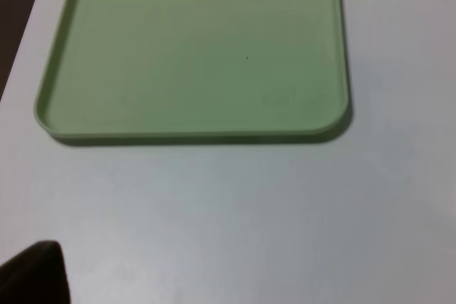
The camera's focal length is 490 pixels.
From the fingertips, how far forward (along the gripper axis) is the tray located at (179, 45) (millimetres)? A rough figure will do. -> roughly 318 mm
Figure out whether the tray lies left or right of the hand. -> left
